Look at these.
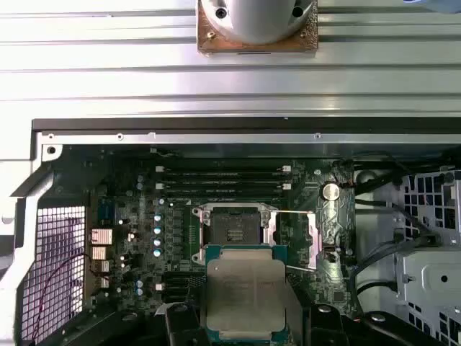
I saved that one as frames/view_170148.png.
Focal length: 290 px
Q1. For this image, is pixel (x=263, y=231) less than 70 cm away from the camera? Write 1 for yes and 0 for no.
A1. 1

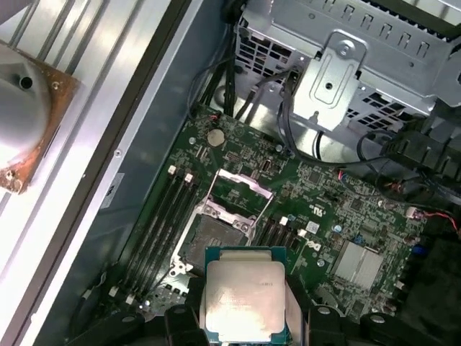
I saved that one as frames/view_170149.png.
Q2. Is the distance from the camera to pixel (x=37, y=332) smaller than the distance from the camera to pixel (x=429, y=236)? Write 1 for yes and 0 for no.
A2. 1

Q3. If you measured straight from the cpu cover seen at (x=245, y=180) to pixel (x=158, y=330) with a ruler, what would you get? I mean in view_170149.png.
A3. approximately 18.8 cm

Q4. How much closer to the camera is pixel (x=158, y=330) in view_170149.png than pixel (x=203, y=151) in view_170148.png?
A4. 22.7 cm

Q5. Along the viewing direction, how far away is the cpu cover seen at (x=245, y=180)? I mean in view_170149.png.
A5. approximately 27.9 cm

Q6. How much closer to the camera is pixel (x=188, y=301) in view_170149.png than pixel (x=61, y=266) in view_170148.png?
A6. 14.4 cm

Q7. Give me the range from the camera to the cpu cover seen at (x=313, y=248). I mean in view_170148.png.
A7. approximately 29.0 cm

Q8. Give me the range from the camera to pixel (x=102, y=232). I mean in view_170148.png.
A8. approximately 31.4 cm

